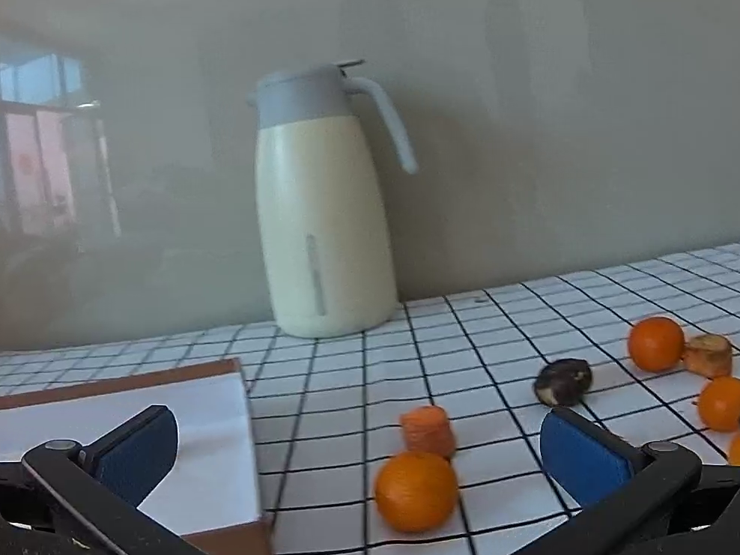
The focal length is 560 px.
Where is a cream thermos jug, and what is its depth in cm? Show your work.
Pixel: (324, 234)
Endpoints: (325, 64), (351, 331)
Size in the image = sqrt((351 - 325)**2 + (331 - 64)**2) = 268 px
True size ~ 26.5 cm
Distance = focal length * true size / size in the image = 560 * 26.5 / 268 = 55.4 cm
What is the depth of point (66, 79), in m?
0.626
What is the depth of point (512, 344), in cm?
45.7
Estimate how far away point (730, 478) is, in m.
0.080
